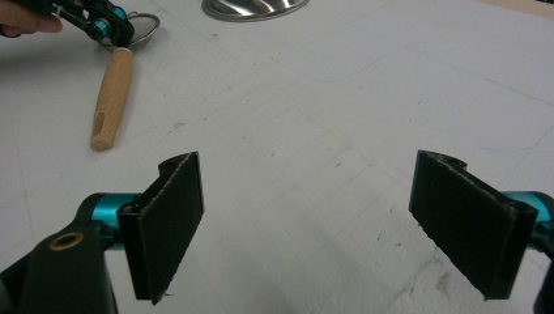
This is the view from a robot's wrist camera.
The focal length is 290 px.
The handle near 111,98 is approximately 21 mm in width.
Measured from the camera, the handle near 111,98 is 231 mm away.
